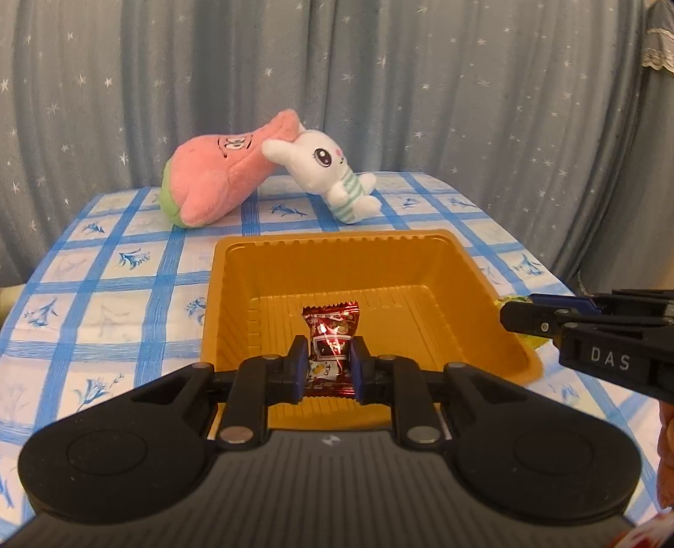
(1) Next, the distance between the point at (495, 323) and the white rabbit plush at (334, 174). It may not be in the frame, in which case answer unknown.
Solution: about 29.0cm
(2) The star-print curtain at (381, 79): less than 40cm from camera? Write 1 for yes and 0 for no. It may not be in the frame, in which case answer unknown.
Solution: 0
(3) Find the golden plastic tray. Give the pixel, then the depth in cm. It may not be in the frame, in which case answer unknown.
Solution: (236, 294), 30.4cm
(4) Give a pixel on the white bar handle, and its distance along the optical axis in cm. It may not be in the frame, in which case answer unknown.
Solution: unknown
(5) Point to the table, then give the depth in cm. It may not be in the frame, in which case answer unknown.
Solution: (103, 251), 38.7cm
